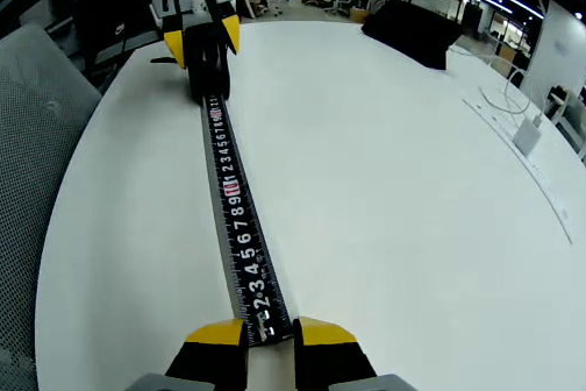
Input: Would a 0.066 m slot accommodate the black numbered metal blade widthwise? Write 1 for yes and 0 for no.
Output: 1
